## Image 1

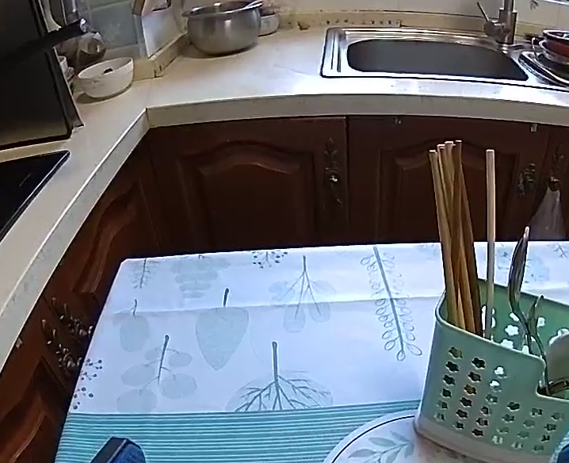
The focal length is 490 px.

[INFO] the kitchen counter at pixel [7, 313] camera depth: 18 in.
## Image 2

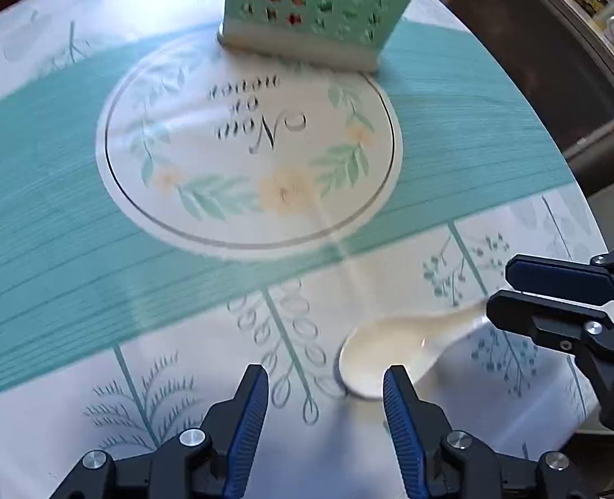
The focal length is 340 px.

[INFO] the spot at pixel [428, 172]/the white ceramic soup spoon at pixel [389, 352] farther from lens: The spot at pixel [428, 172].
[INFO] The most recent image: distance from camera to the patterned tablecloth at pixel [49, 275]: 6 in.
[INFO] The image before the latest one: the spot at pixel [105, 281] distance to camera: 28 in.
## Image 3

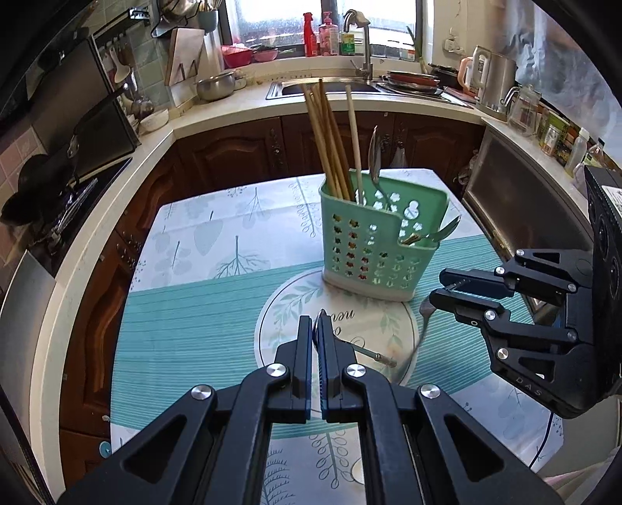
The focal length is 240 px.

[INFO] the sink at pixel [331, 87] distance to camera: 31 in.
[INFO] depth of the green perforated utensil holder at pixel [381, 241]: 9 in.
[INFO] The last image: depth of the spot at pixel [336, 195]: 10 in.
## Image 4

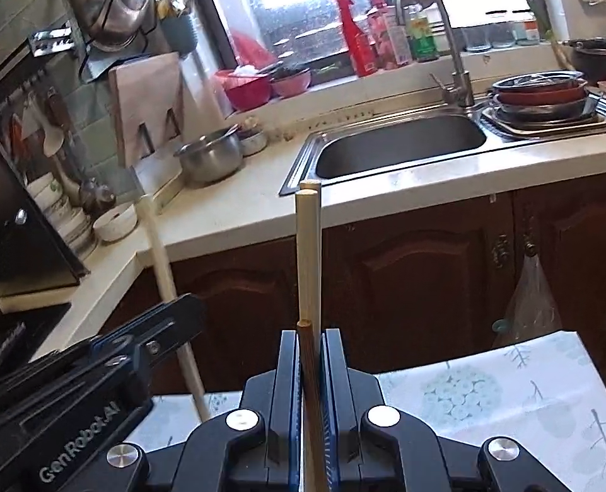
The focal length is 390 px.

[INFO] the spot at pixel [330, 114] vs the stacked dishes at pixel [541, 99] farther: The spot at pixel [330, 114].
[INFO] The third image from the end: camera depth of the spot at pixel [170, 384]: 5 in.
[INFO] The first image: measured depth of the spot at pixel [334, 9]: 49 in.
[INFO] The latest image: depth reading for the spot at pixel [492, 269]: 25 in.
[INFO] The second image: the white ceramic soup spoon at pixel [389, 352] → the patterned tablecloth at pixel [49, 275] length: 7 in.
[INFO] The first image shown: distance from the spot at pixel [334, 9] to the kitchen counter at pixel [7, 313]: 44 in.
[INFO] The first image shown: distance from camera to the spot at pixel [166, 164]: 36 in.
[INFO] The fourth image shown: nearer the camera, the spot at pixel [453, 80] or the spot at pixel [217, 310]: The spot at pixel [217, 310].
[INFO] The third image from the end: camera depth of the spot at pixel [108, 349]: 5 in.
